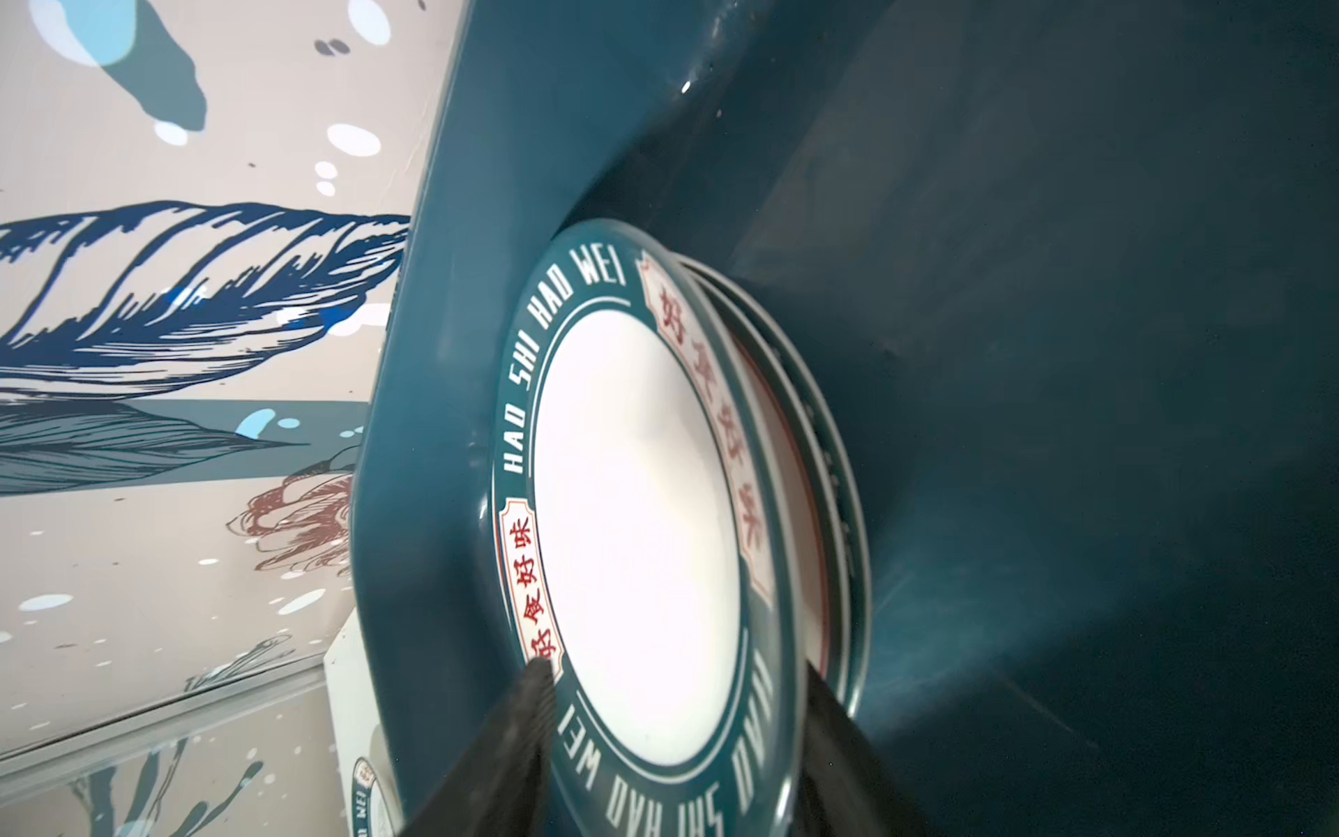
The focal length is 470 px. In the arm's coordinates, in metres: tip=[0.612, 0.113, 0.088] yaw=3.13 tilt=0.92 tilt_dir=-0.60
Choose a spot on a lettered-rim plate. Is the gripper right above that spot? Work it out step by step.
Lettered-rim plate: at (637, 508)
Spot straight below the gripper: (725, 645)
Offset right in the picture ≈ -0.049 m
Offset up in the picture ≈ 0.021 m
Picture right, in the arm's axes = (cos(yaw), sin(yaw)) = (cos(3.13), sin(3.13)) = (-1.000, 0.012)
Picture up, in the arm's axes = (-sin(yaw), cos(yaw)) = (-0.012, -1.000)
Move = offset right × picture right + offset up × picture up = -0.049 × (-1.000, 0.012) + 0.021 × (-0.012, -1.000) = (0.049, -0.022) m
Goal = tip + move = (0.612, 0.113) + (0.049, -0.022) = (0.661, 0.091) m
Length of the move = √(0.049² + (-0.022)²) = 0.054 m
Lined up (within 0.02 m)? 0.054 ≥ 0.02, so no
